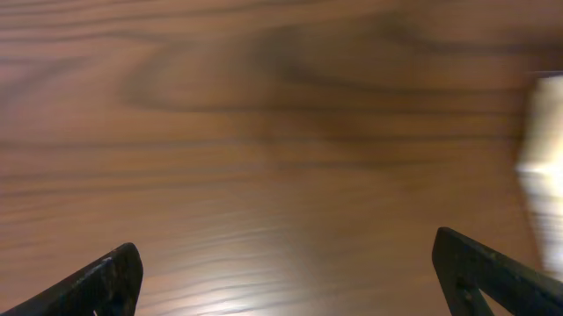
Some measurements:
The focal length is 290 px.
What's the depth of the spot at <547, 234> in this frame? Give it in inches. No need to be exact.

7 in

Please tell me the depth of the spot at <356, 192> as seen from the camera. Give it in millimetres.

183 mm

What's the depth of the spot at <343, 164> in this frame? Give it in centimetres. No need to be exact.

19 cm

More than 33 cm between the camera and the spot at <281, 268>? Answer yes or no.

no

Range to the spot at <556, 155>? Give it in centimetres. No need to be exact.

18 cm

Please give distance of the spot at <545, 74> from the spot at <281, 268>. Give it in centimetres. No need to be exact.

21 cm

